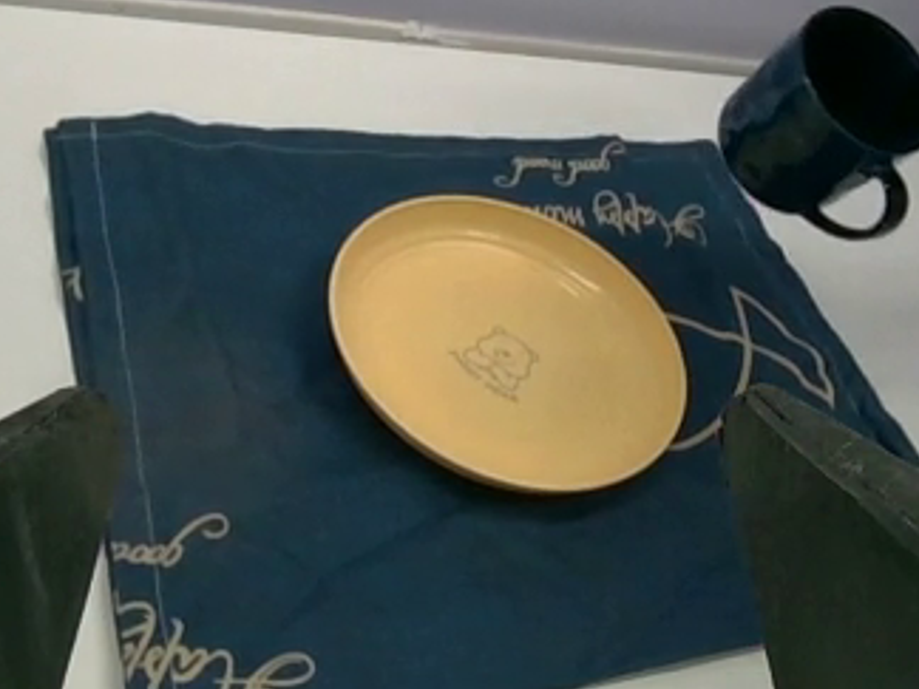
[request] How much further along its pointing direction must the tool tip go to reach the level of the blue cloth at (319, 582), in cm? Answer in a sentence.
[reply] Only counting the approach direction, the blue cloth is forward of the fingertip plane by 11.5 centimetres.
[request] Align with the blue cloth: left or right? Answer in a sentence.
[reply] Aligning the TCP with the blue cloth requires a shift to the left.
